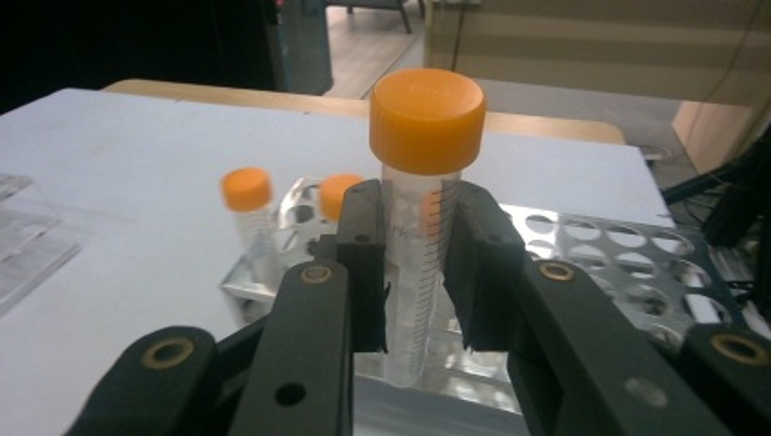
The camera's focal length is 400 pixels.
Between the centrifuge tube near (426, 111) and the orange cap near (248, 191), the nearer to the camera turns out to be the centrifuge tube.
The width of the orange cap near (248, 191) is 2 cm.
